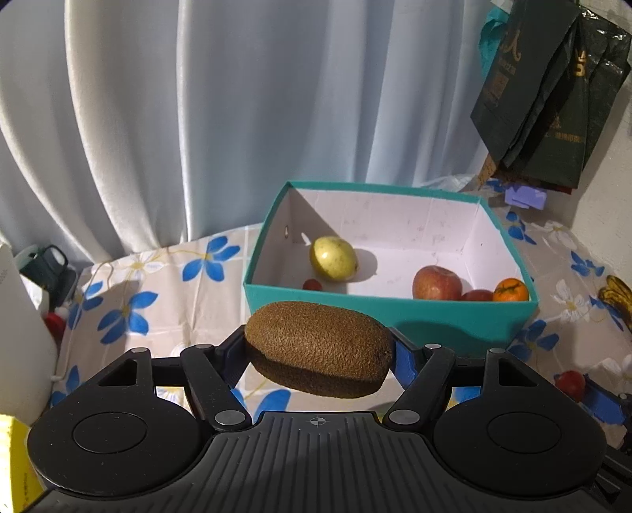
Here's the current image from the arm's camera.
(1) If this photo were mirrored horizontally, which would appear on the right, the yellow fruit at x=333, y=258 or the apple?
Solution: The yellow fruit.
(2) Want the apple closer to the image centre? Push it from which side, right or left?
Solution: Right.
